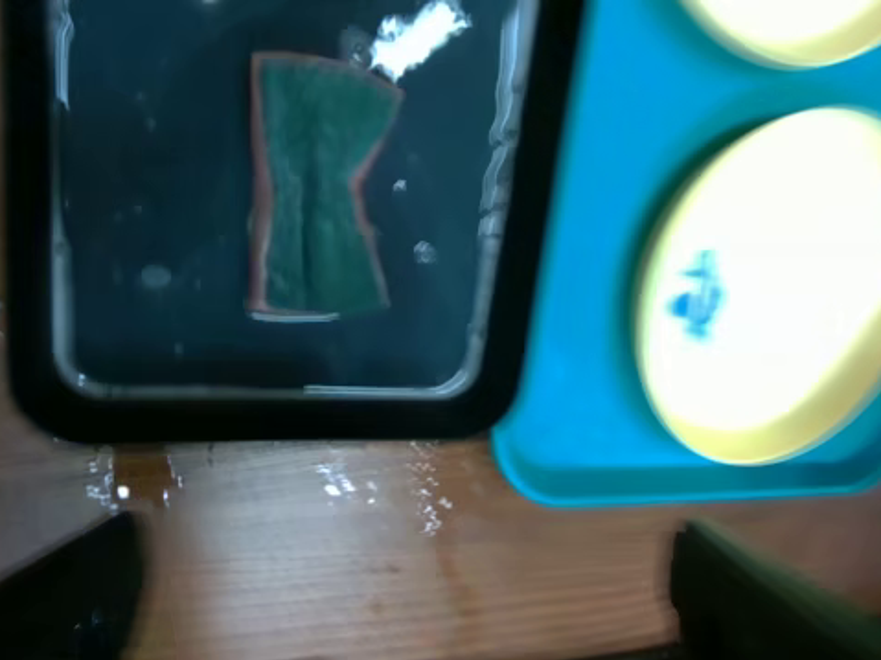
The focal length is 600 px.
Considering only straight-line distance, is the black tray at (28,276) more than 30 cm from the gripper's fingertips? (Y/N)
N

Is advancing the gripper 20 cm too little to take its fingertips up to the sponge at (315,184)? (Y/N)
N

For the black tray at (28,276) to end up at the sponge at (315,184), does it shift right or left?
Right

